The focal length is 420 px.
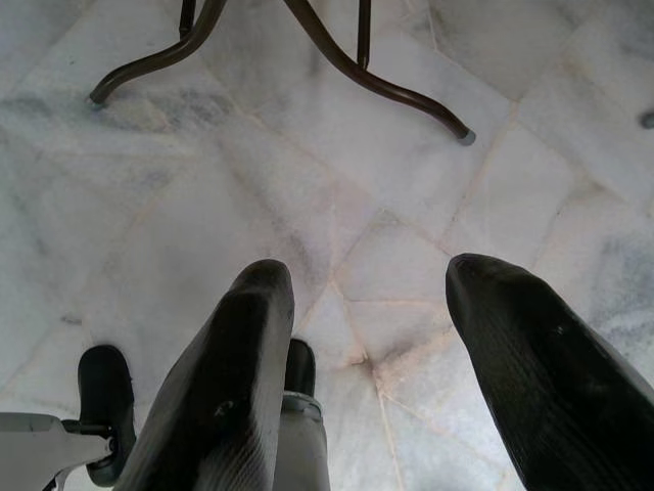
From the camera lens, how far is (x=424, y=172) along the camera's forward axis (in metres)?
0.697

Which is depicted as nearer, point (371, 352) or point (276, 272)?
point (276, 272)

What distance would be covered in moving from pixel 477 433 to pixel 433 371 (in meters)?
0.111

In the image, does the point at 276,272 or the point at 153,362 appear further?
the point at 153,362

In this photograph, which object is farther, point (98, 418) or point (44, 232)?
point (44, 232)

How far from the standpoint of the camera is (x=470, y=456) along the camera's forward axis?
619 mm

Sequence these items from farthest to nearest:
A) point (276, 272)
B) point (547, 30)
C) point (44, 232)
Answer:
point (547, 30) → point (44, 232) → point (276, 272)

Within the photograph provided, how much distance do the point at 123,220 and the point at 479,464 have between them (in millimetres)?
673

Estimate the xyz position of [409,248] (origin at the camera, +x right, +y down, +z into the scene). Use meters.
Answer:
(0.132, 0.008, 0.672)

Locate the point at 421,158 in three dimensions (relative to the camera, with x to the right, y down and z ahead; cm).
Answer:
(15.9, -14.5, 70.1)

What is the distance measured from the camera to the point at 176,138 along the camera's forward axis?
692 millimetres

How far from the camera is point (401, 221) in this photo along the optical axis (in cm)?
68.0

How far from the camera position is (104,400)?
580 millimetres

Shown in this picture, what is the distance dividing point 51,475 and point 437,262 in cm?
56.1

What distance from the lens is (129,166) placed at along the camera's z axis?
68.0cm

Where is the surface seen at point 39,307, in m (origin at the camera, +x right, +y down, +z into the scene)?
(-0.449, 0.099, 0.635)

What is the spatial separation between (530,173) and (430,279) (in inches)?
10.23

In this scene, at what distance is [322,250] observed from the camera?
66.6 cm

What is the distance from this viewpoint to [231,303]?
7.4 cm

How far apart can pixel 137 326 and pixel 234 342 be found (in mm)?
646

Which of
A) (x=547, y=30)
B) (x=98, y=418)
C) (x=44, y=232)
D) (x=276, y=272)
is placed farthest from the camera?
(x=547, y=30)

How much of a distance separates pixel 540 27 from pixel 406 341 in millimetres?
645

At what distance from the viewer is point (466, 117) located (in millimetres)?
721
